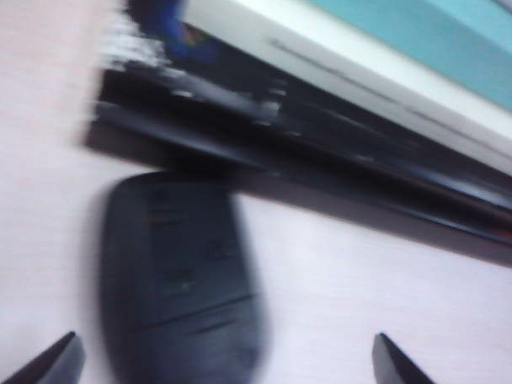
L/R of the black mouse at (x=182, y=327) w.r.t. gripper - left
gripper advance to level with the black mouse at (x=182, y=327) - 2.1cm
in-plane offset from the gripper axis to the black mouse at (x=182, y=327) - left 1.7cm, down 2.1cm
